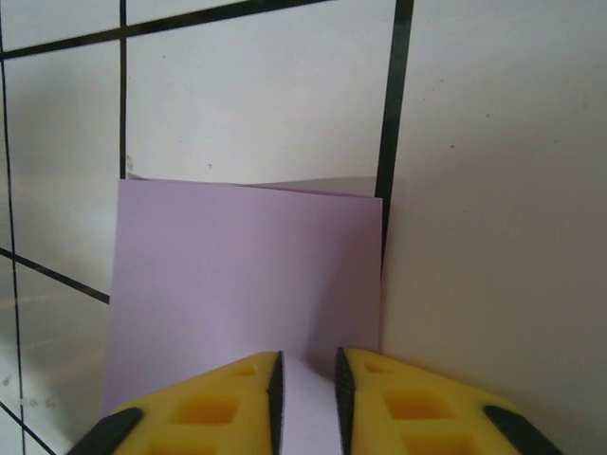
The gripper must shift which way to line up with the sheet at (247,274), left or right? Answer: left
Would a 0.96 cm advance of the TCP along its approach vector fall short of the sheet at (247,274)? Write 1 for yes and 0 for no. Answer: 1
